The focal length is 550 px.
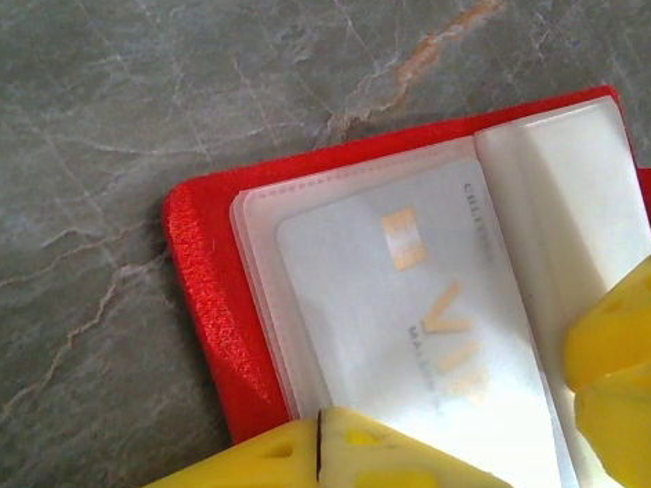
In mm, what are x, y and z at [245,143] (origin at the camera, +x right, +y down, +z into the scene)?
(-15, -19, 101)

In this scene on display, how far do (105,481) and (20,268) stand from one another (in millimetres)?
34

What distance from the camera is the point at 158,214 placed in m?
0.090

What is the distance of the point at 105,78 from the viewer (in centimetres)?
8.8

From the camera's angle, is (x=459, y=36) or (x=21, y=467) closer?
(x=21, y=467)

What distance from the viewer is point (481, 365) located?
4.49 inches

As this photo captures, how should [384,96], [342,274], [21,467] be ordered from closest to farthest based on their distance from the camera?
[21,467]
[342,274]
[384,96]

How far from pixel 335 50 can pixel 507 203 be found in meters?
0.052

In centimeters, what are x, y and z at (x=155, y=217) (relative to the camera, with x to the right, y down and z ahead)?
(-2.8, -0.4, 9.0)

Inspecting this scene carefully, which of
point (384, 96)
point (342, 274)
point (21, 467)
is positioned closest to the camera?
point (21, 467)

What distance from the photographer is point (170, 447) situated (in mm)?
86

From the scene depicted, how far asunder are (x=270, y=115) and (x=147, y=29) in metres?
0.026

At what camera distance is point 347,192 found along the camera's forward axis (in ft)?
0.340

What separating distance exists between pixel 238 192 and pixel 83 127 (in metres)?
0.027

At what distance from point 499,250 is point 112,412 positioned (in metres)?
0.085

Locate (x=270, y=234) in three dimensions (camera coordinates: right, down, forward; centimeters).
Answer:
(-1.0, -0.2, 9.4)

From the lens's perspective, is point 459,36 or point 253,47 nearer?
point 253,47

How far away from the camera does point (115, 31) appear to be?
90 mm

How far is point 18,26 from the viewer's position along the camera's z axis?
0.269 ft

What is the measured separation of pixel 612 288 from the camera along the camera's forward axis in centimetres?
13.9

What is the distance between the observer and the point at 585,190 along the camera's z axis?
141mm

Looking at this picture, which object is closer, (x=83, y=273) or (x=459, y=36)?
(x=83, y=273)

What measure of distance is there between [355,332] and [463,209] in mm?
39
